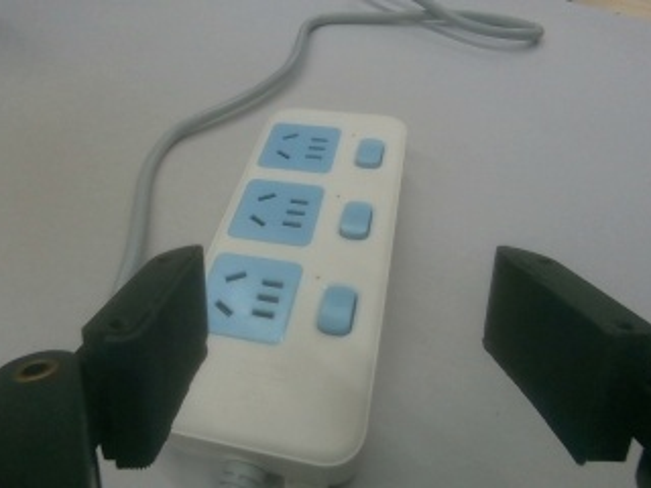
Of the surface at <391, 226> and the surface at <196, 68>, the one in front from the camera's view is the surface at <391, 226>.
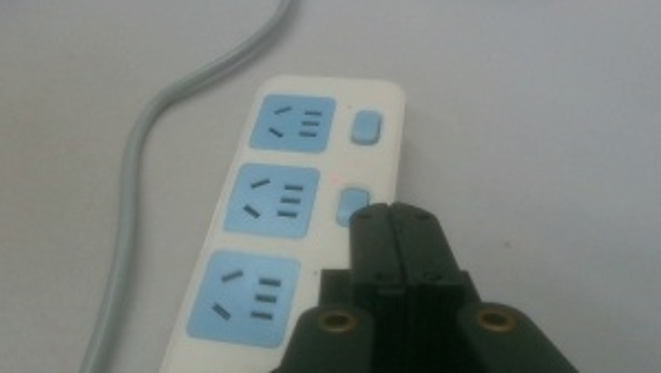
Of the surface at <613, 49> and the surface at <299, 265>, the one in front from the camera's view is the surface at <299, 265>.
